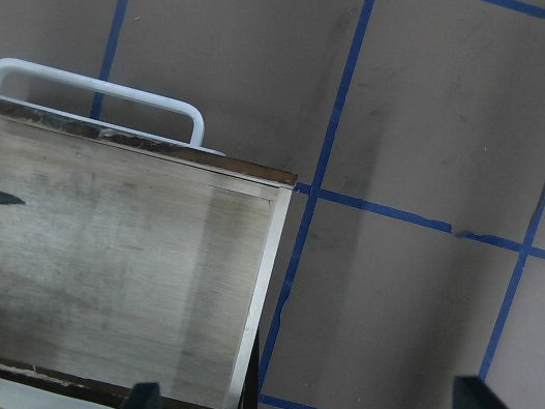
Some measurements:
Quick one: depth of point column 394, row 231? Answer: About 518 mm.
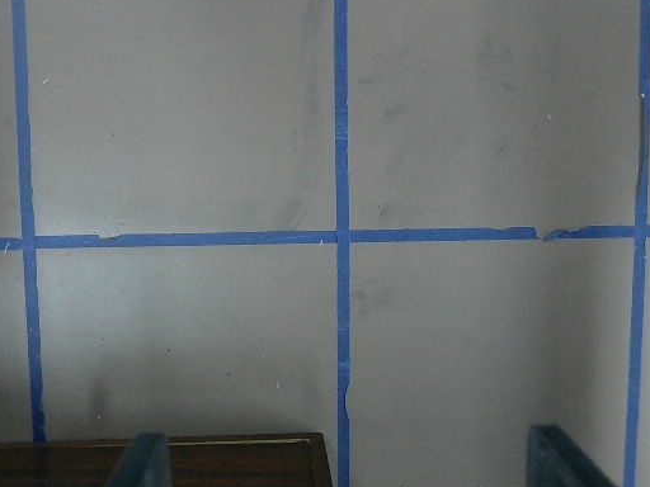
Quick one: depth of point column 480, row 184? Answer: About 466 mm.
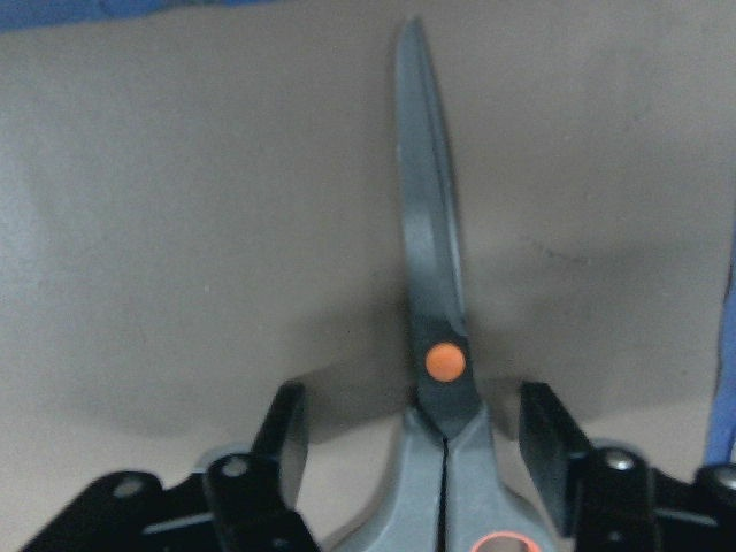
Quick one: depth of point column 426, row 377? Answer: About 144 mm.
